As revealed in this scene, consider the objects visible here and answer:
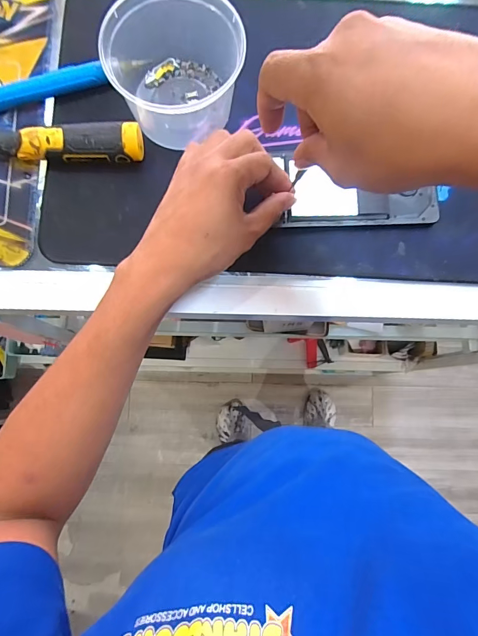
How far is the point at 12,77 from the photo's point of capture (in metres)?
0.378

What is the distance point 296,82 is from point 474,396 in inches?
59.55

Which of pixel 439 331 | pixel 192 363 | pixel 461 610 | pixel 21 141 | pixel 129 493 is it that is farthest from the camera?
pixel 129 493

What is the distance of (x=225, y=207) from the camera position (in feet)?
0.931

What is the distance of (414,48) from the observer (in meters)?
0.178

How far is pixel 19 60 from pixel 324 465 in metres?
0.487

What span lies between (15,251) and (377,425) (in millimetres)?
1345

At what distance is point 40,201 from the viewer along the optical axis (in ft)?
1.169

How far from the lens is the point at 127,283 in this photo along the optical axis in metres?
0.293

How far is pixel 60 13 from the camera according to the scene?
39.2 centimetres

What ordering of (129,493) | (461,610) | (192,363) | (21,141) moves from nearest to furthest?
(461,610) < (21,141) < (192,363) < (129,493)

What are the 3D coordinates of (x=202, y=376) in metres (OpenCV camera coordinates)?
(-0.136, 0.225, 1.374)

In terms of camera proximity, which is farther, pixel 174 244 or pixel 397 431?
pixel 397 431

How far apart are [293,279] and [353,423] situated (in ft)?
3.834

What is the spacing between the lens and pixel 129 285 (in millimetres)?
291

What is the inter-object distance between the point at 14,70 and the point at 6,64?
1.1 cm

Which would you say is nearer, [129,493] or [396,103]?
[396,103]

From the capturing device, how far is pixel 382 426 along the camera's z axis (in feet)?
4.503

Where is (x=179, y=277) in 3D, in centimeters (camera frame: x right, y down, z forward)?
(-4.7, -3.1, 29.1)

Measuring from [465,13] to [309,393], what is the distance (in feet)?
3.726

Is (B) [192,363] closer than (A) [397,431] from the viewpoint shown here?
Yes

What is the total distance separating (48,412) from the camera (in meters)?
0.278

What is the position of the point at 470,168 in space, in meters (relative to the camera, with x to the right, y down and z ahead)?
(0.103, -0.066, 0.172)
